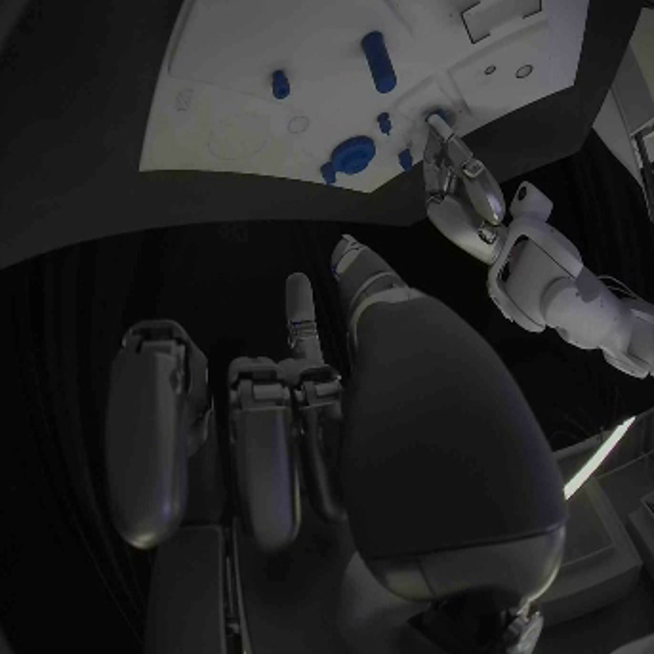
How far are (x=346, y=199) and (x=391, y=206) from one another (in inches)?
7.35

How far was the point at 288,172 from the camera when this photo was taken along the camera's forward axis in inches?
12.73

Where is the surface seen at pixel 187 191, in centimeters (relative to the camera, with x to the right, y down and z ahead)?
(-17.7, -13.4, 28.2)

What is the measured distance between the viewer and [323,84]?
18.6 cm

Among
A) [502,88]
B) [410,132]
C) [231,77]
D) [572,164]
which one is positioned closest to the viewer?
[231,77]

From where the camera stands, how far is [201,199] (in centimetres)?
31.1

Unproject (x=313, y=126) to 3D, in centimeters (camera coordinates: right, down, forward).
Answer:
(-1.9, -17.4, 24.8)

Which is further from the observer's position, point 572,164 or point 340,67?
point 572,164

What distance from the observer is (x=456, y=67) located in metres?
0.188

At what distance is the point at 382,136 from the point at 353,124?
5.6 centimetres

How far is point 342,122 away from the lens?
0.256 meters

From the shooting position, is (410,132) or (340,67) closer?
(340,67)

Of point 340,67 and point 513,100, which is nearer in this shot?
point 340,67

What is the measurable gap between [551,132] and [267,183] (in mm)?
548

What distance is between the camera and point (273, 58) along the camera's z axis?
5.65 inches

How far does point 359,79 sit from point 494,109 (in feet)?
0.741

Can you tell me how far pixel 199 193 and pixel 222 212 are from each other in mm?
71

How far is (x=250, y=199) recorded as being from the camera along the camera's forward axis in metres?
0.365

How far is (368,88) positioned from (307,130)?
0.076 meters

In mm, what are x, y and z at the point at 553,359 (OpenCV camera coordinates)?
(1031, 118, 871)

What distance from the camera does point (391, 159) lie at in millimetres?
366

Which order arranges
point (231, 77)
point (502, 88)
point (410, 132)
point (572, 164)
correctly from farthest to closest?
point (572, 164)
point (410, 132)
point (502, 88)
point (231, 77)

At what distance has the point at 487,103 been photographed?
0.243 meters
